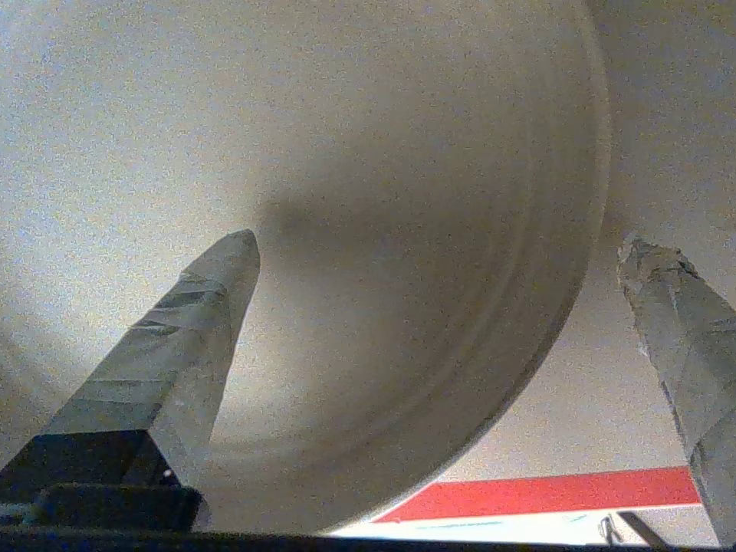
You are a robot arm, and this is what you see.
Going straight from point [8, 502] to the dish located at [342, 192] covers 4.2 inches.
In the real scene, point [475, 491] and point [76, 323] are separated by 4.9 inches, point to point.
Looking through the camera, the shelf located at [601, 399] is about 5.2 inches away.
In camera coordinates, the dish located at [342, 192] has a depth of 5.9 inches.
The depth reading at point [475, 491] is 5.2 inches.
